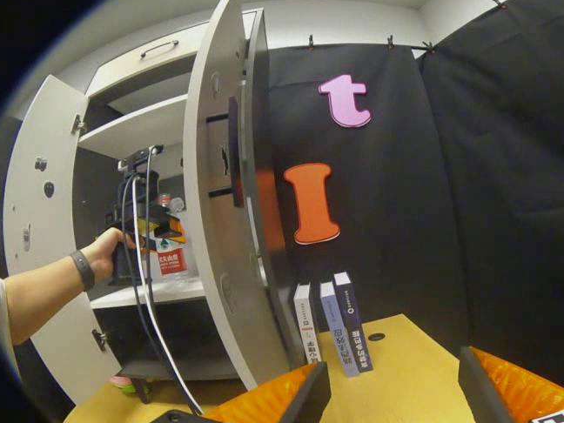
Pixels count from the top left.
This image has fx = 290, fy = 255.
Looking at pixel (305, 74) and pixel (204, 195), the camera sits closer to pixel (204, 195).
Relative to the camera, pixel (436, 78) sits at a depth of 97.6 centimetres.
The range from the camera to pixel (411, 187) is 94.4 centimetres.
In camera coordinates, pixel (348, 203) has a depth of 95.9 centimetres.
Pixel (556, 99) sits 46.2 centimetres from the camera.
Along the camera's viewing axis, pixel (190, 107) is 29.4 centimetres out.
Between pixel (348, 203) and pixel (204, 195), the distance is 73.2 centimetres.
From pixel (411, 187) to pixel (436, 78) it is 60.9 centimetres.
